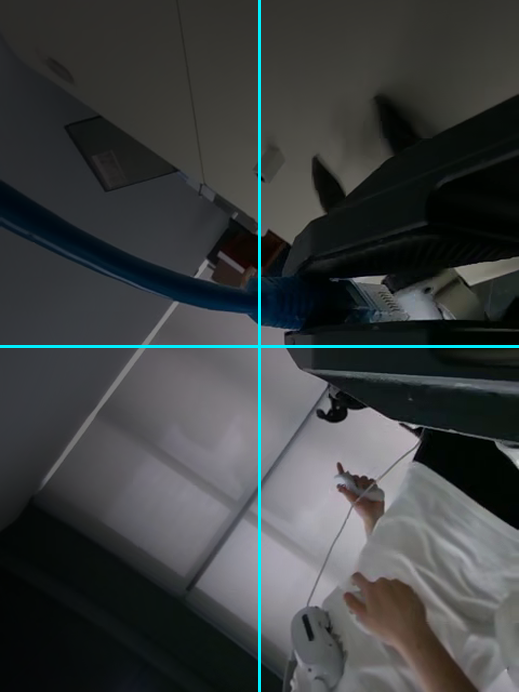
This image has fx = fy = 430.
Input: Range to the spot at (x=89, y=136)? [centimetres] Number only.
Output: 89.7
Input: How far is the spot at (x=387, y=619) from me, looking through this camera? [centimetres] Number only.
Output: 69.9
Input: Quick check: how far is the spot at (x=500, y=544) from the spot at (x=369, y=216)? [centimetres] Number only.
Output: 96.3
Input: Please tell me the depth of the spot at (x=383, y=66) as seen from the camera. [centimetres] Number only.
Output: 29.2
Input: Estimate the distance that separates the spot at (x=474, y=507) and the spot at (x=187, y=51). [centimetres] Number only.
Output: 90.6
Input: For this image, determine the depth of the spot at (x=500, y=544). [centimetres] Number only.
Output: 82.2
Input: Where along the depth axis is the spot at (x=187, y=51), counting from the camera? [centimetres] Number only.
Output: 41.2
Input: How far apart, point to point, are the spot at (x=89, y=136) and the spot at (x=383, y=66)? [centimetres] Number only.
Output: 79.6
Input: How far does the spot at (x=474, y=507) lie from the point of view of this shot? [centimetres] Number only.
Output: 85.6
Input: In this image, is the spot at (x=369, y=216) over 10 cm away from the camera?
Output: Nope.
